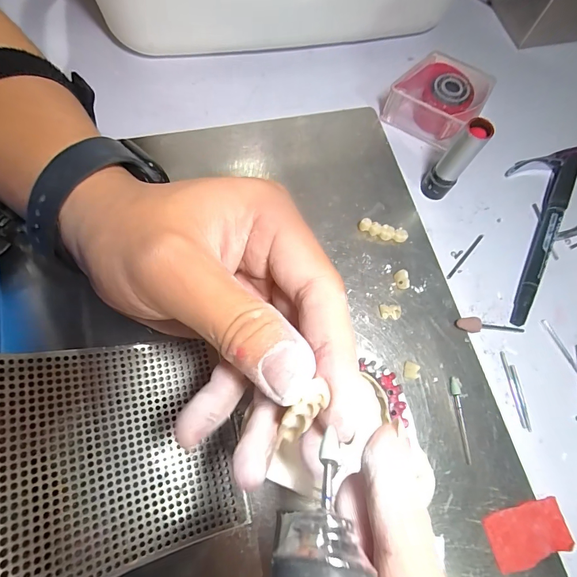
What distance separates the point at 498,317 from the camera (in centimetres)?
22.9

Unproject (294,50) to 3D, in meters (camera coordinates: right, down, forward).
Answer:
(0.005, -0.197, 0.293)

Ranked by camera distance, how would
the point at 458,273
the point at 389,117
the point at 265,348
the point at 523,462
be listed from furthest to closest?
the point at 389,117 > the point at 458,273 > the point at 523,462 > the point at 265,348

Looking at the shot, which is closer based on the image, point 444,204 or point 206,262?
point 206,262

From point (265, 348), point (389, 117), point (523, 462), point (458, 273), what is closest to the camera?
point (265, 348)

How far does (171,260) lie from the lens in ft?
0.37

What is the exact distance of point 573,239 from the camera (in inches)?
9.84

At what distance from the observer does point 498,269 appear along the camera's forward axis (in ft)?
0.79

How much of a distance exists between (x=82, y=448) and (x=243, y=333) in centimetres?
10.7

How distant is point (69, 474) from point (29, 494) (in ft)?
0.05

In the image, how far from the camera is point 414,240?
24.3 cm

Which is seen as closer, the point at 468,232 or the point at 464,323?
the point at 464,323

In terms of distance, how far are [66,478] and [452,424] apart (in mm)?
196

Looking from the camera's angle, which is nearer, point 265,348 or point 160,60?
point 265,348

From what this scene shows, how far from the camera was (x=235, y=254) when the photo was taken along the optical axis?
0.13m

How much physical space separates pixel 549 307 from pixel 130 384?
26.0 cm

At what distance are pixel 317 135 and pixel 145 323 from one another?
18.7 centimetres

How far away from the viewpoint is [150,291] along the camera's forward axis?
0.12 meters

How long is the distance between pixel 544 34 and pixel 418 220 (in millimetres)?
216

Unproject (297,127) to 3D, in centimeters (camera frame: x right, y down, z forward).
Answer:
(0.7, -12.1, 26.8)

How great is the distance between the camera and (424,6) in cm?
27.7

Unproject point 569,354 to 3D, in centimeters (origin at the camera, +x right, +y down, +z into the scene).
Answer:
(17.7, 4.2, 22.3)

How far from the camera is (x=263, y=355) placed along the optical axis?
11.1 cm
